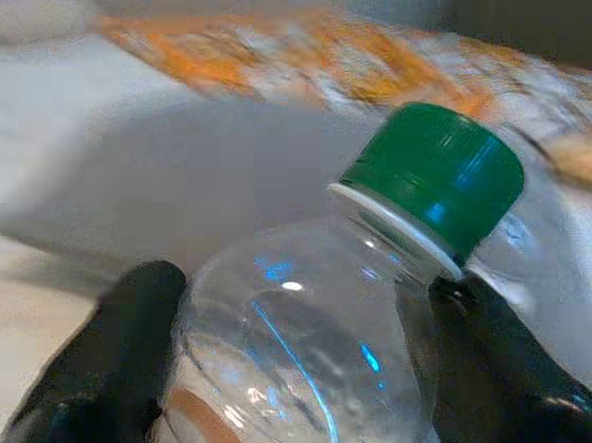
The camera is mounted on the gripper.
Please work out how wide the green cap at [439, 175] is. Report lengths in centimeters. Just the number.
2.8
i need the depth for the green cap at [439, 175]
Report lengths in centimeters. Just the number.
7.4
